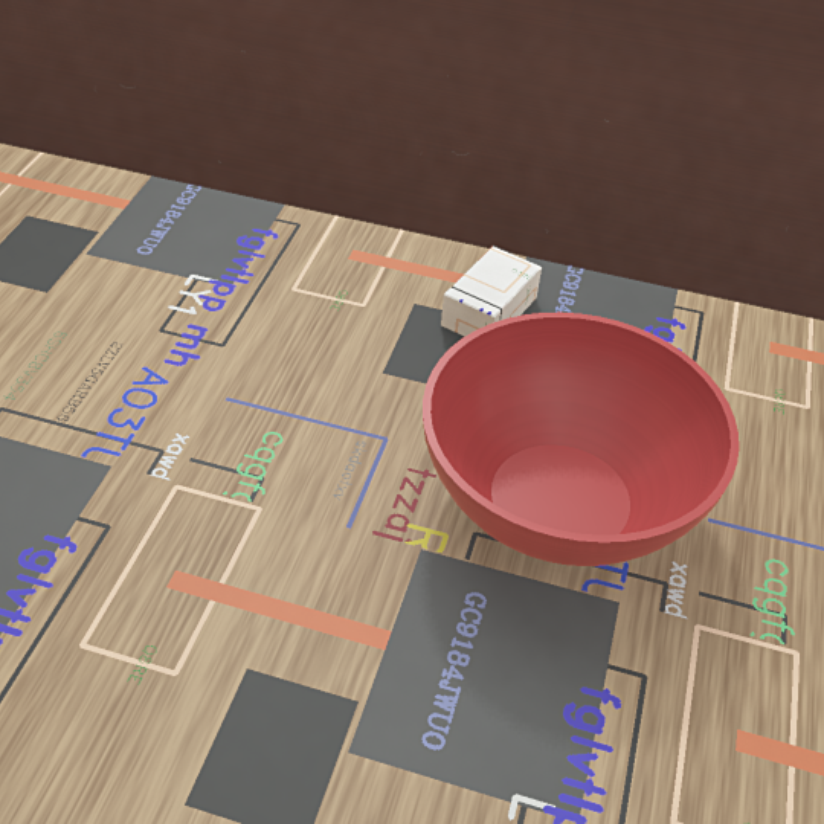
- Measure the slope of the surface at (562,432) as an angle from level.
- 44°
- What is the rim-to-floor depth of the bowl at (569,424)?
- 59 millimeters
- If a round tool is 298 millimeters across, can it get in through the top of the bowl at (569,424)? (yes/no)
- no
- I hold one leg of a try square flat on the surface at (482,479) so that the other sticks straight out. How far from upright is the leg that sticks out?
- 45°
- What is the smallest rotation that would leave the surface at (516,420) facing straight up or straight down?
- 48°
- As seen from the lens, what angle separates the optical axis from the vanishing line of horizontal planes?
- 46°
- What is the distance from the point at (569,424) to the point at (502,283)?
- 103 millimeters
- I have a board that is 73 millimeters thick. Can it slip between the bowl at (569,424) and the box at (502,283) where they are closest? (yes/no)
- no
